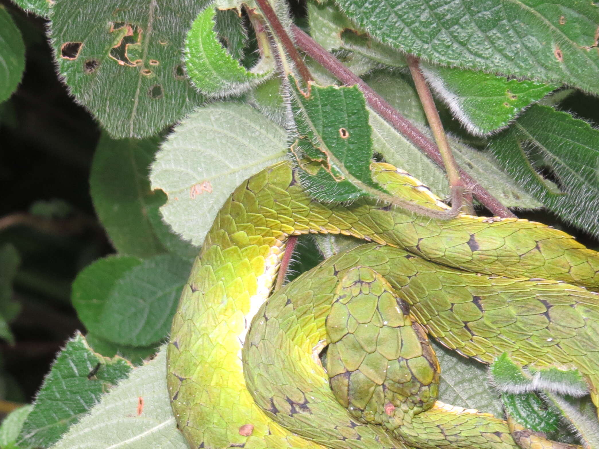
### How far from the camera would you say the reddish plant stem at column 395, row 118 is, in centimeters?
Looks like 34.5 cm.

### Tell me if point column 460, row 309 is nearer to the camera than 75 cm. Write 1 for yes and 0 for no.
1

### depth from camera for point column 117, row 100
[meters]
Maybe 0.373 m.

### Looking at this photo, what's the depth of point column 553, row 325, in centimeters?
It's 32.7 cm away.

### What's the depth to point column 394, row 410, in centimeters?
Maybe 35.0 cm.

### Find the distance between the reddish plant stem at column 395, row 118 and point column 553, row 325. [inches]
That's roughly 3.2 in.

